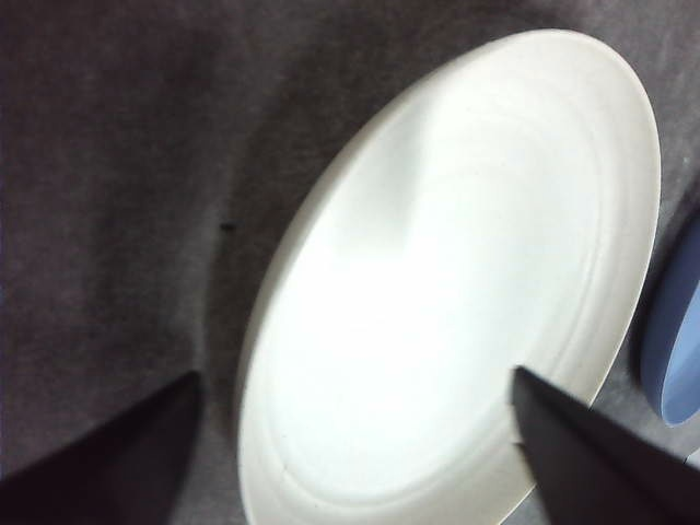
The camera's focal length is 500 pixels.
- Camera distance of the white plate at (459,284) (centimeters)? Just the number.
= 18.3
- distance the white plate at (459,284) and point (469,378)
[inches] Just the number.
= 2.0
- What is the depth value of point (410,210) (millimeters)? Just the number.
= 152
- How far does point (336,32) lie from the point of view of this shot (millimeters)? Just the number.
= 129
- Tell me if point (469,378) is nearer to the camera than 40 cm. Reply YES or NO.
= YES.
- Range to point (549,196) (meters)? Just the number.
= 0.200
